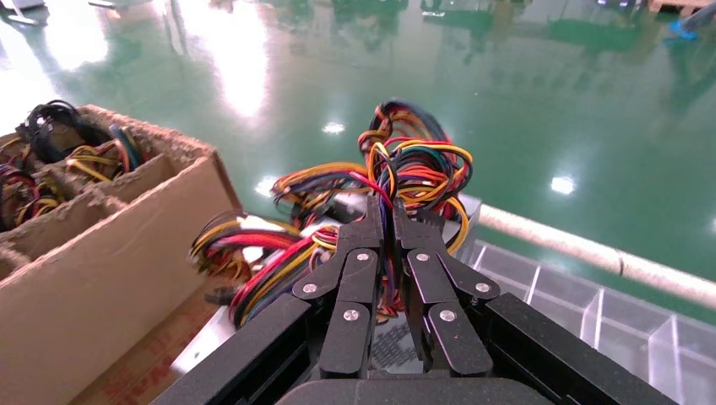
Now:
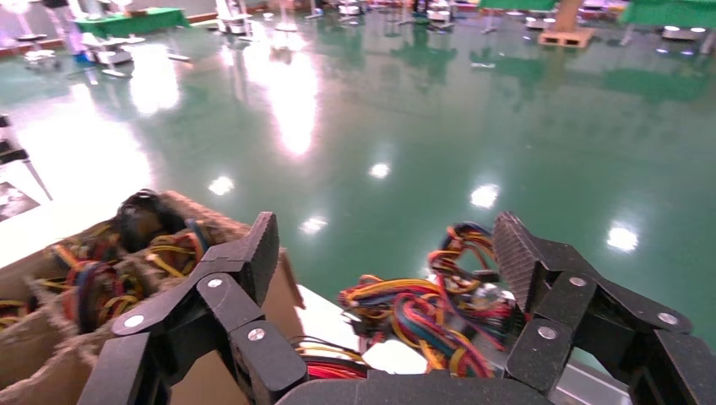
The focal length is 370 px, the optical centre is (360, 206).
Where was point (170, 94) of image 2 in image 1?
[97, 45]
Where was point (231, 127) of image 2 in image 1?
[171, 79]
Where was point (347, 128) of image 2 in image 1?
[296, 79]
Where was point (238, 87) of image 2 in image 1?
[175, 37]
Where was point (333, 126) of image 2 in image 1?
[282, 77]
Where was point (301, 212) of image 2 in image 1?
[252, 162]
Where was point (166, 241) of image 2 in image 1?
[89, 152]
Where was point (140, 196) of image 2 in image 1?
[52, 106]
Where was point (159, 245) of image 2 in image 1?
[80, 154]
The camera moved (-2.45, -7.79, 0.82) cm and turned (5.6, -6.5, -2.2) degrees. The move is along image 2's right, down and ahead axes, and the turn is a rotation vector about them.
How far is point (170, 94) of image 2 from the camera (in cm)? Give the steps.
Same point in image 1: (97, 45)
Lens distortion: small
Corrected for the turn = (97, 45) rotated by (-5.6, 6.5, 2.2) degrees = (168, 87)
Parallax in y = 87 - 94 = -7 px, too small to triangulate
Estimated depth ≈ 333.0 cm
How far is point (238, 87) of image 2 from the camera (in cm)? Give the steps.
Same point in image 1: (175, 37)
Lens distortion: small
Corrected for the turn = (175, 37) rotated by (-5.6, 6.5, 2.2) degrees = (236, 80)
Parallax in y = 80 - 87 = -7 px, too small to triangulate
Estimated depth ≈ 344.1 cm
